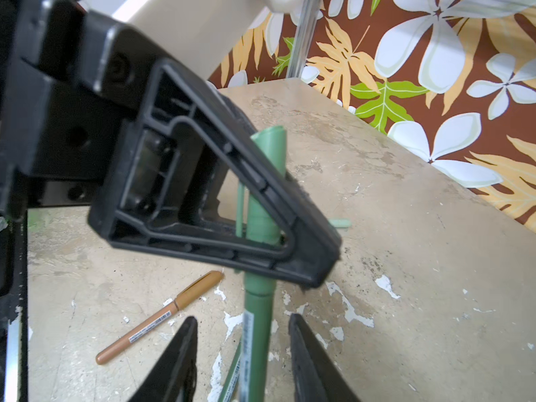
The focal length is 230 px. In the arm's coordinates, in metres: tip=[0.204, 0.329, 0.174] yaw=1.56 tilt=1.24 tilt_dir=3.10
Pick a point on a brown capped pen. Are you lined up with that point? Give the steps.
Brown capped pen: at (160, 317)
Spot straight below the gripper: (239, 329)
Offset right in the image: about -0.067 m
Offset up in the image: about 0.054 m
Image right, in the arm's axes = (cos(yaw), sin(yaw)) = (cos(1.56), sin(1.56)) = (0.011, 1.000)
Image up, in the arm's axes = (-sin(yaw), cos(yaw)) = (-1.000, 0.011)
Move = offset right * image right + offset up * image up = -0.067 * (0.011, 1.000) + 0.054 * (-1.000, 0.011) = (-0.055, -0.066) m
New position = tip + move = (0.204, 0.329) + (-0.055, -0.066) = (0.149, 0.263) m
Distance to move = sqrt((-0.055)^2 + (-0.066)^2) = 0.086 m
Lined up (within 0.02 m)? 0.086 >= 0.02, so no
